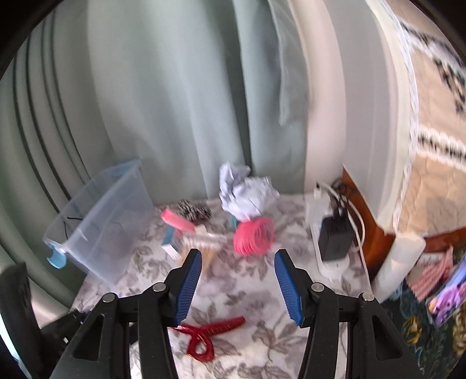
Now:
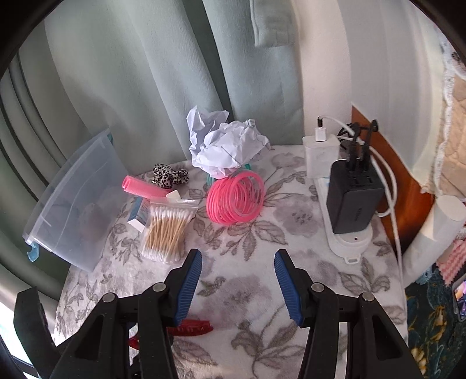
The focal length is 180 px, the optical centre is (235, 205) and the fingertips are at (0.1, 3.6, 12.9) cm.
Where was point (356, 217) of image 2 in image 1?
[337, 250]
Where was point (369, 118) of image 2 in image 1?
[353, 180]
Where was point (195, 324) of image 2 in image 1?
[223, 325]
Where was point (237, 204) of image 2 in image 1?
[256, 241]
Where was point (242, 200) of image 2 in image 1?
[259, 238]
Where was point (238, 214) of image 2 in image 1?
[257, 248]
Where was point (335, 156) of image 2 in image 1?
[326, 209]
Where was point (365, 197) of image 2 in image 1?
[342, 239]
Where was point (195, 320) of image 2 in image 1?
[223, 322]
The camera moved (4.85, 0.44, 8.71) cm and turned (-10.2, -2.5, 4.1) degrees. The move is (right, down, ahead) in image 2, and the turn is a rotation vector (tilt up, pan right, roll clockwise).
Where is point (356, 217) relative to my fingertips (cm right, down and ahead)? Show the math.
Same point in image 1: (337, 250)
Lens distortion: too large to triangulate
Depth by eye ≈ 13.6 cm
Right of the camera ≈ 11.0 cm
Down from the camera ≈ 1.1 cm
From the fingertips = (right, down, depth) - fingertips = (11.0, 1.1, 13.6) - (0.1, 3.6, 12.9) = (10.9, -2.5, 0.7) cm
Would the fingertips close on that exact spot? no
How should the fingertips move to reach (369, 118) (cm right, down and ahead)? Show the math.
Same point in image 1: (353, 180)
Lens distortion: too large to triangulate
Depth by eye ≈ 16.5 cm
Right of the camera ≈ 17.4 cm
Down from the camera ≈ -11.2 cm
From the fingertips = (right, down, depth) - fingertips = (17.4, -11.2, 16.5) - (0.1, 3.6, 12.9) = (17.3, -14.8, 3.6) cm
Would the fingertips close on that exact spot? no
